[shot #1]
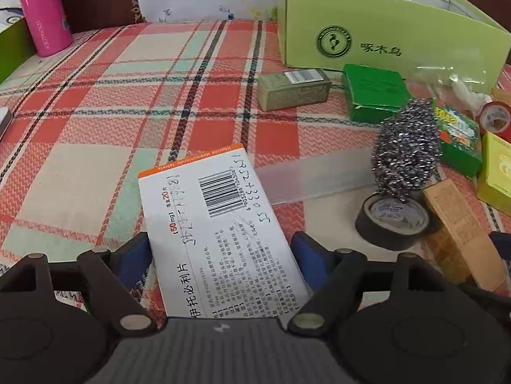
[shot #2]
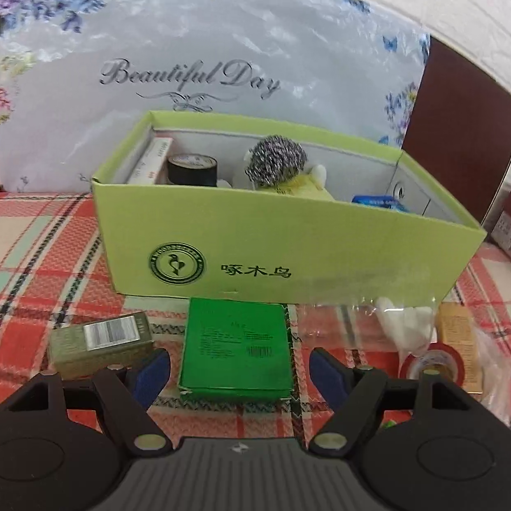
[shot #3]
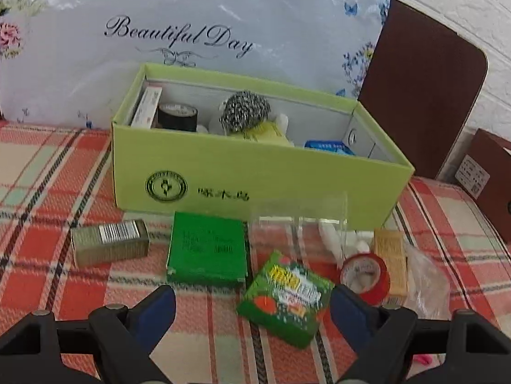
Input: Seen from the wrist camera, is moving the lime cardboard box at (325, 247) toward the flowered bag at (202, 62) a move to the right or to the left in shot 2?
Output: Left.
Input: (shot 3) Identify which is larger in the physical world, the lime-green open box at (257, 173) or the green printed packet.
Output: The lime-green open box.
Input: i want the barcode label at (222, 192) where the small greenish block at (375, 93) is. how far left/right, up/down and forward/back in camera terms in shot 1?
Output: 13.1 centimetres right, 7.5 centimetres up, 7.0 centimetres forward.
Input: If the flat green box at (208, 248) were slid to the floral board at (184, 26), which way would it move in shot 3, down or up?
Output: Up.
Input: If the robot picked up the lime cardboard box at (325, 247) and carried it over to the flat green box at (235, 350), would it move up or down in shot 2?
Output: Down.
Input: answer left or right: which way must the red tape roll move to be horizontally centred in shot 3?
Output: Left.
